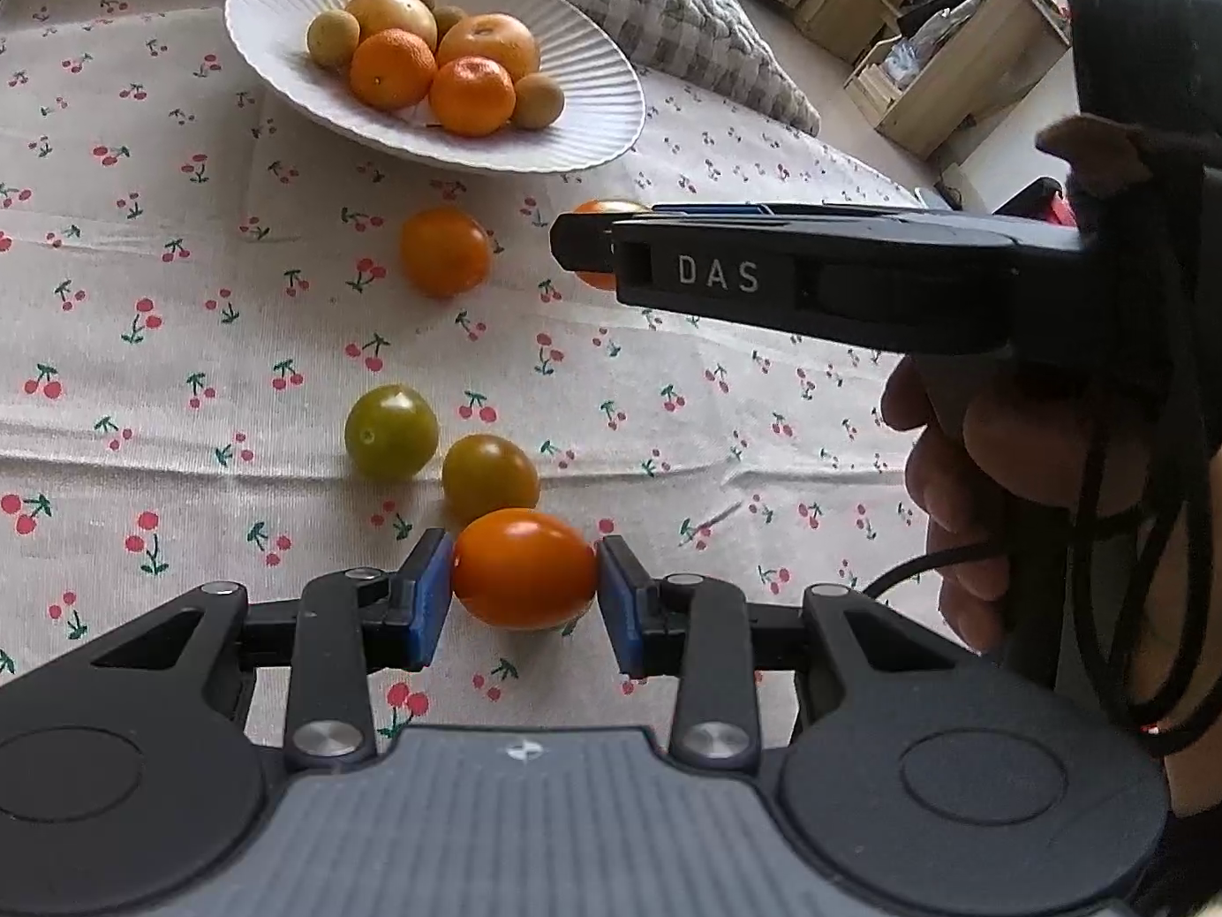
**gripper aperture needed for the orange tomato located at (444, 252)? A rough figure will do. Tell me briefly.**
The orange tomato located at (444, 252) is roughly 34 mm across.

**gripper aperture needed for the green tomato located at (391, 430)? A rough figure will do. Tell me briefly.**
The green tomato located at (391, 430) is roughly 30 mm across.

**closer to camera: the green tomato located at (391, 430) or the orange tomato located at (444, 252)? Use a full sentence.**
Looking at the green tomato located at (391, 430) and the orange tomato located at (444, 252), what sits nearer the lens is the green tomato.

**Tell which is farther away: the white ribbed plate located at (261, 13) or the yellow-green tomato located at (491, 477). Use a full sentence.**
As for the white ribbed plate located at (261, 13) and the yellow-green tomato located at (491, 477), the farther away is the white ribbed plate.

